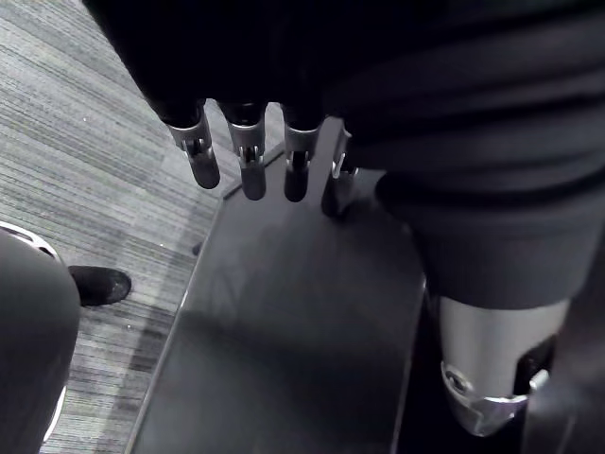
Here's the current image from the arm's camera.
Input: Need depth of the spot at x=493, y=323 from the camera. (Unit: centimeters) Just the number.
Output: 6.4
Input: How far off is the spot at x=522, y=353 from whoever took this picture? (Unit: centimeters) Just the number.
Output: 6.5
Input: Which is farther out, the spot at x=475, y=429 or the spot at x=244, y=434?
Output: spot at x=244, y=434
